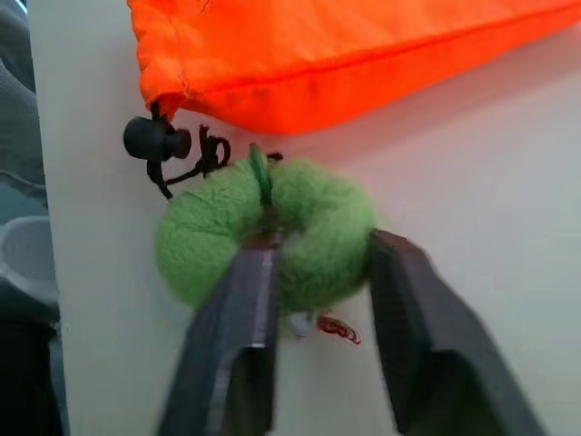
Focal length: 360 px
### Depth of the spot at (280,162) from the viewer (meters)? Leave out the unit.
0.114

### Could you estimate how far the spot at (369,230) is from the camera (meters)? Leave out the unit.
0.097

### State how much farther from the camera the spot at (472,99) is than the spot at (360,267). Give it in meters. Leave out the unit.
0.050

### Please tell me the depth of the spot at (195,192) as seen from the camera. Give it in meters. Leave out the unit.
0.108

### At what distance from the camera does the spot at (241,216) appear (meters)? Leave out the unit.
0.107

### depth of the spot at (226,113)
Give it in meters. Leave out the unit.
0.122

